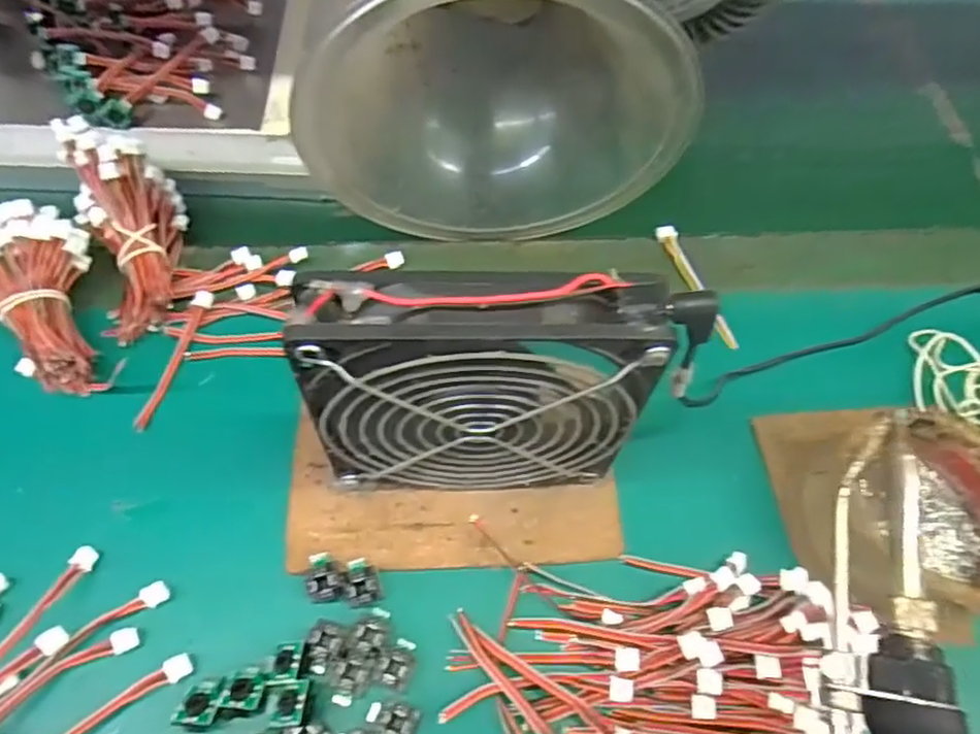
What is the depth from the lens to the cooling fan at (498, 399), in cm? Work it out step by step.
Edges: (284, 330), (714, 330)
Actual size parallel to the image plane ≈ 16.0 cm
Size in pixels = 714 - 284 = 430 px
Focal length ≈ 650 px
Distance = focal length × actual size / size in pixels = 650 × 16.0 / 430 = 24.2 cm
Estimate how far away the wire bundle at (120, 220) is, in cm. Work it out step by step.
Edges: (71, 115), (142, 335)
Actual size parallel to the image plane ≈ 11.9 cm
Size in pixels = √((142 - 71)² + (335 - 115)²) = 231 px
Distance = focal length × actual size / size in pixels = 650 × 11.9 / 231 = 33.5 cm
